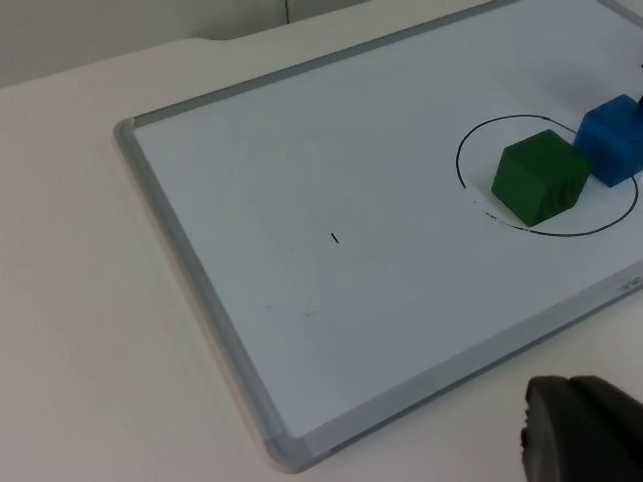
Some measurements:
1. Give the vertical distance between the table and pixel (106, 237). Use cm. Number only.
0.0
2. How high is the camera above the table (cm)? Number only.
38.1
